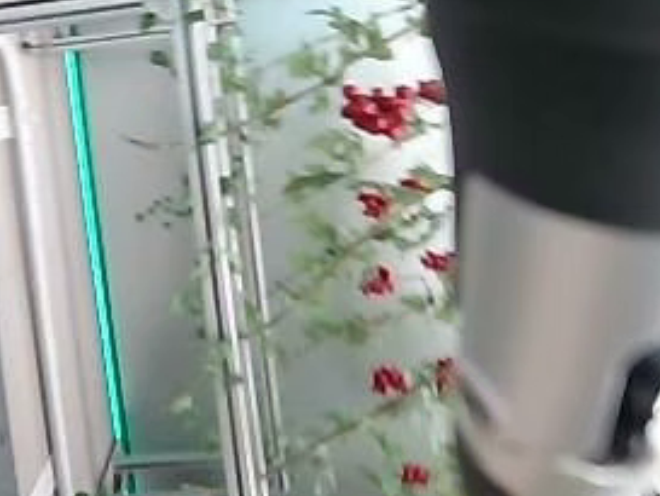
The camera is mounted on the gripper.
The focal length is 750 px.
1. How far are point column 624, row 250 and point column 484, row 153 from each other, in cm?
~1.4 centimetres
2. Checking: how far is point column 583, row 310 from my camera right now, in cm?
That's 7.6 centimetres.
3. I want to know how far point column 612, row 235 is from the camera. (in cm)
Looks like 7.1 centimetres.
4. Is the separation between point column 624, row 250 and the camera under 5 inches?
Yes
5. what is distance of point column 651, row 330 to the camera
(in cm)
Looks like 7.6 centimetres.
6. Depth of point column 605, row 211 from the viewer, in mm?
I'd estimate 70 millimetres.
